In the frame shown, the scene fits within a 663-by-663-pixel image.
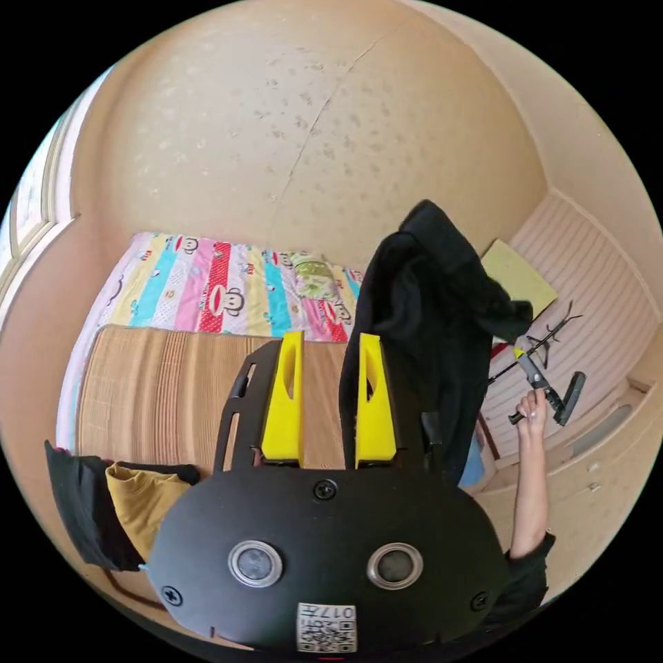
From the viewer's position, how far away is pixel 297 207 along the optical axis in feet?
3.914

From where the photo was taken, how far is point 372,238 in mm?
1559

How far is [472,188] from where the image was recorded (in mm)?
1259

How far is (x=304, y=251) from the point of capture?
1.488 m

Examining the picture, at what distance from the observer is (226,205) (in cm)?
101.8

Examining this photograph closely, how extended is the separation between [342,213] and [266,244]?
628 mm

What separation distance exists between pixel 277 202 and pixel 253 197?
177mm

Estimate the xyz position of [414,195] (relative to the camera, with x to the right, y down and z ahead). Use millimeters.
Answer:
(662, -1199, 1286)

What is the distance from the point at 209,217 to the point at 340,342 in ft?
4.132

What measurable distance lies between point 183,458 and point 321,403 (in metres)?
0.605

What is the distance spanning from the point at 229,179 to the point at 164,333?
1.025 metres

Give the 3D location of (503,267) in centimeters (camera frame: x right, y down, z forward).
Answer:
(209.3, -88.7, 178.5)

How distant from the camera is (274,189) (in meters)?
1.046

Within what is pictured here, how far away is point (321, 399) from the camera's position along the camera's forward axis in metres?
0.867

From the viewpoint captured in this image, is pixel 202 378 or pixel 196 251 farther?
pixel 196 251

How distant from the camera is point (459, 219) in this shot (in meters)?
1.540

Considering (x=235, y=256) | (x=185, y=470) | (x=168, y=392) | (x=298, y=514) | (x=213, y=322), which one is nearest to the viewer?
(x=298, y=514)

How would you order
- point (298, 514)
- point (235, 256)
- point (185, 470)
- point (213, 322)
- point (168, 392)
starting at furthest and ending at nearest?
point (235, 256) → point (213, 322) → point (168, 392) → point (185, 470) → point (298, 514)

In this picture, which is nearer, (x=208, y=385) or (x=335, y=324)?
(x=208, y=385)

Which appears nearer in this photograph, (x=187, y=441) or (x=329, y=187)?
(x=187, y=441)

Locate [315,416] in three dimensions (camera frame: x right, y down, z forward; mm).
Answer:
(-83, 334, 801)

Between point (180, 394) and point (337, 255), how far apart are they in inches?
59.68

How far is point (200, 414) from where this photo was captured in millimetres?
587
